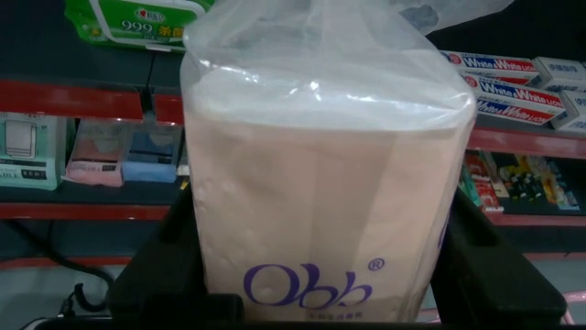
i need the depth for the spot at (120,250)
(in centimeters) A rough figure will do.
Close to 101 cm.
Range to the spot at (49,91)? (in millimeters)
It's 341 mm away.
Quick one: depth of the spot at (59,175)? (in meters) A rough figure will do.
Roughly 0.67 m from the viewpoint.
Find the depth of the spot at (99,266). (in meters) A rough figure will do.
The depth is 1.00 m.
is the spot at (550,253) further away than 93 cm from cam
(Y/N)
Y
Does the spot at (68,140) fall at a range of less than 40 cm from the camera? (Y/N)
N
